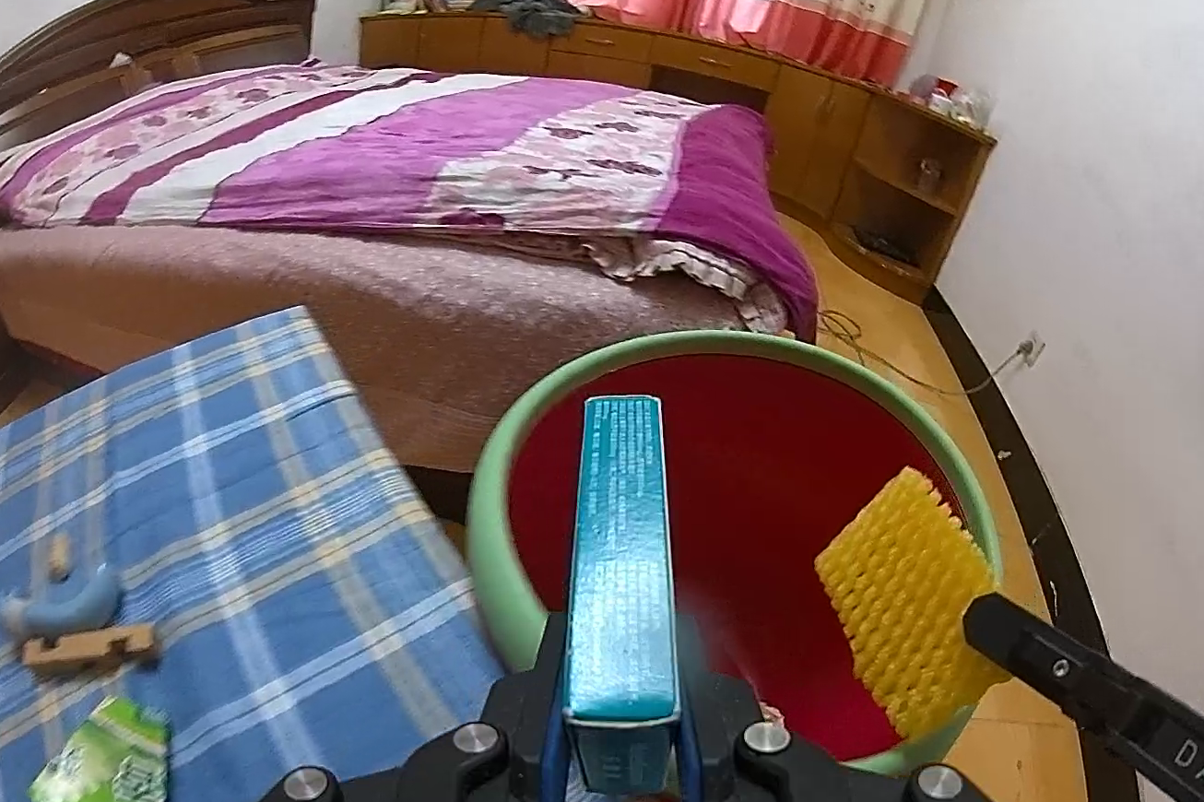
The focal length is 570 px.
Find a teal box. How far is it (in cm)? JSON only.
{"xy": [623, 618], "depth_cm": 10.4}
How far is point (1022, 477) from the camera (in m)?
1.26
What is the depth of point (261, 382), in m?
0.27
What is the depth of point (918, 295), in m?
2.06
